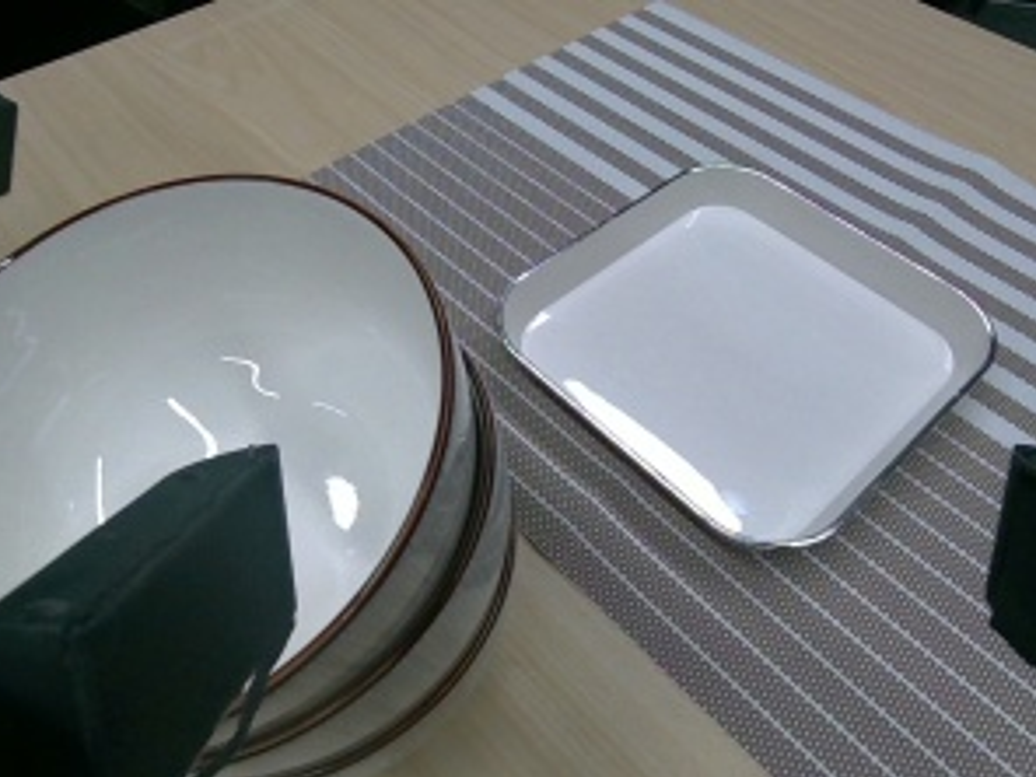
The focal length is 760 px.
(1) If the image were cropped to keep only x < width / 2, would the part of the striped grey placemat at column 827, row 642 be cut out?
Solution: Yes
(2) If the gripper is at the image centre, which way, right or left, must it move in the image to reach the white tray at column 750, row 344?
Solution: Right
